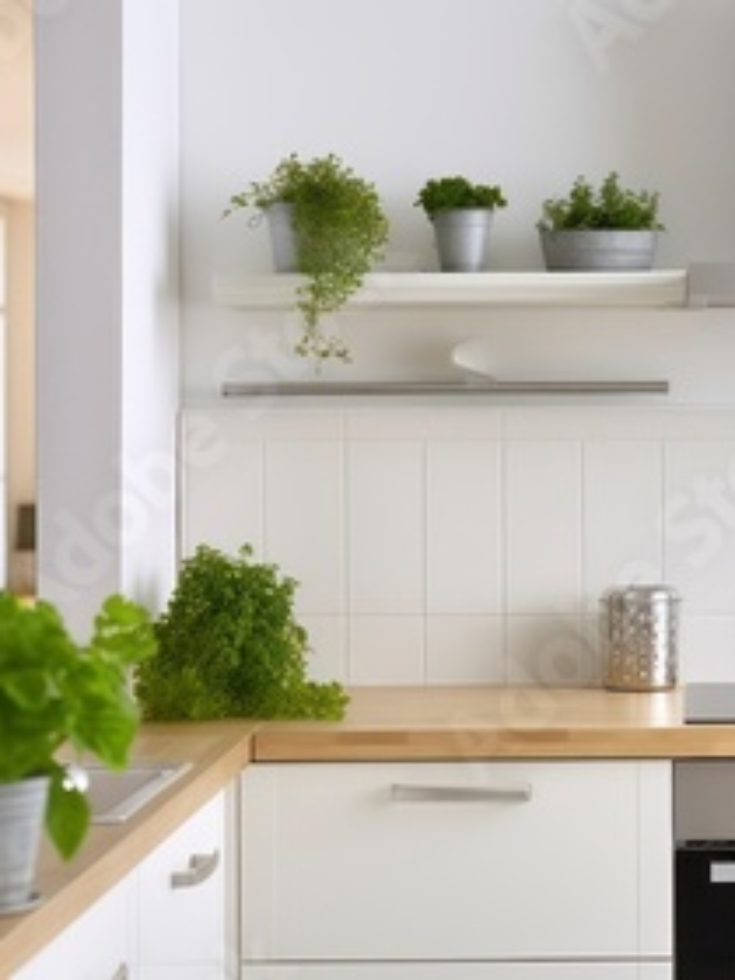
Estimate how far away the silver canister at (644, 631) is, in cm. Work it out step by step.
Edge pixels: (640, 583), (640, 691)
Real span ≈ 18.5 cm
Span in pixels = 691 - 583 = 108 px
Focal length ≈ 2310 px
Distance from the camera = focal length × real span / span in pixels = 2310 × 18.5 / 108 = 395.7 cm
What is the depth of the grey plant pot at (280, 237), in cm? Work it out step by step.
Edge pixels: (275, 202), (289, 273)
Real span ≈ 12.4 cm
Span in pixels = √((289 - 275)² + (273 - 202)²) = 72 px
Distance from the camera = focal length × real span / span in pixels = 2310 × 12.4 / 72 = 397.8 cm
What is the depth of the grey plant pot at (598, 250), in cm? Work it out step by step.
Edge pixels: (541, 250), (656, 250)
Real span ≈ 19.6 cm
Span in pixels = 656 - 541 = 115 px
Distance from the camera = focal length × real span / span in pixels = 2310 × 19.6 / 115 = 393.7 cm
